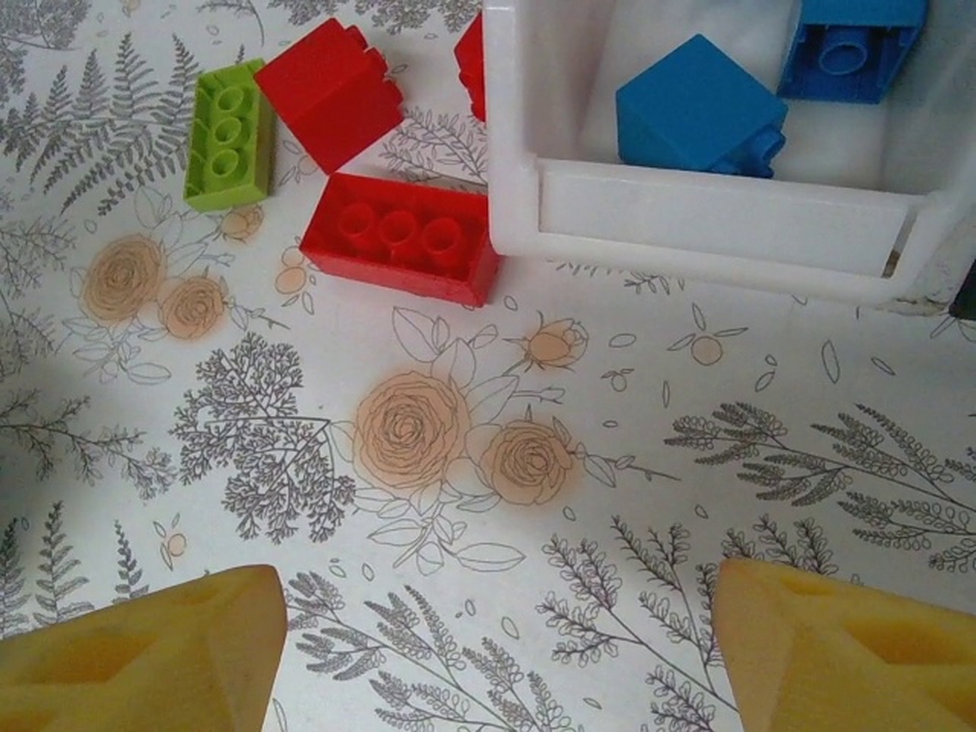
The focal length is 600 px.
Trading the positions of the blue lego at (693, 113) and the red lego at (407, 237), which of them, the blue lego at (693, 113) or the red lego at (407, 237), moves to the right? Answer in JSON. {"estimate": "the red lego"}
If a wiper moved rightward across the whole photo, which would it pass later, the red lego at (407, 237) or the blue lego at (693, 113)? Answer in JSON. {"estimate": "the blue lego"}
